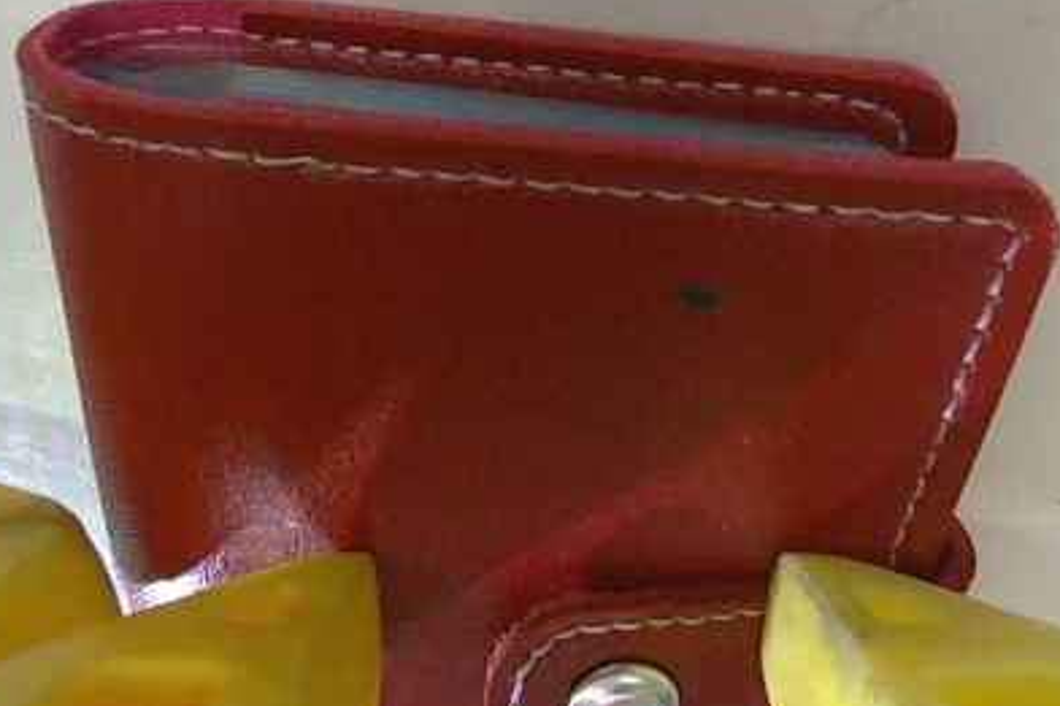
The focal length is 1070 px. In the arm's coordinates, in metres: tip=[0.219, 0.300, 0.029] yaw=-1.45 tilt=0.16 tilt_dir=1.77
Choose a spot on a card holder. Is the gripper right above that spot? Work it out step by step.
Card holder: at (517, 361)
Going straight down, the gripper lands at: (580, 607)
Error right in the image ≈ -0.005 m
Error up in the image ≈ 0.028 m
Image right, in the arm's axes = (cos(yaw), sin(yaw)) = (cos(-1.45), sin(-1.45)) = (0.121, -0.993)
Image up, in the arm's axes = (-sin(yaw), cos(yaw)) = (0.993, 0.121)
Move = error right × image right + error up × image up = -0.005 × (0.121, -0.993) + 0.028 × (0.993, 0.121) = (0.027, 0.008) m
Target = tip + move = (0.219, 0.300) + (0.027, 0.008) = (0.246, 0.308) m
Length of the move = √(0.027² + 0.008²) = 0.028 m
Lined up (within 0.02 m)? 0.028 ≥ 0.02, so no
